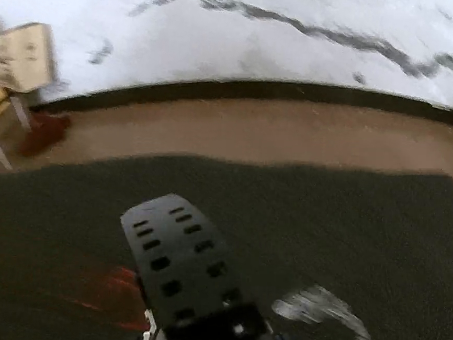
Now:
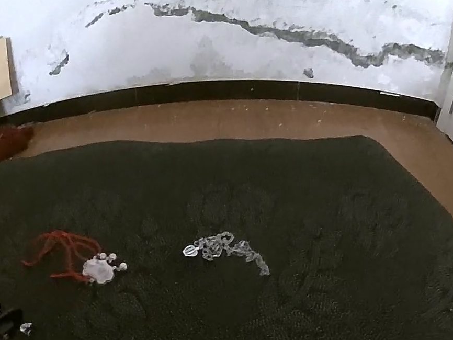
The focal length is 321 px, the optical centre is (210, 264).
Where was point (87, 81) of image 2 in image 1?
[129, 73]
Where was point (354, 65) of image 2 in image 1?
[405, 73]
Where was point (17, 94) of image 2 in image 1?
[55, 82]
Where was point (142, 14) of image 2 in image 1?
[189, 6]
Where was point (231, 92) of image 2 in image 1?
[280, 93]
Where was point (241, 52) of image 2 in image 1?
[291, 51]
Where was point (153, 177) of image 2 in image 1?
[229, 206]
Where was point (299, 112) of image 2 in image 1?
[349, 119]
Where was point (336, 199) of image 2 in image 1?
[421, 250]
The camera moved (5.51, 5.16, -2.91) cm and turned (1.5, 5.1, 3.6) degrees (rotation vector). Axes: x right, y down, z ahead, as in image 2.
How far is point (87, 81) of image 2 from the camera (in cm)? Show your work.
Match in image 1: (129, 73)
Lens distortion: too large to triangulate
Depth by eye: about 135.3 cm
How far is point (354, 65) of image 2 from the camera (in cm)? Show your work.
Match in image 1: (405, 73)
Lens distortion: too large to triangulate
Depth by eye: about 122.2 cm
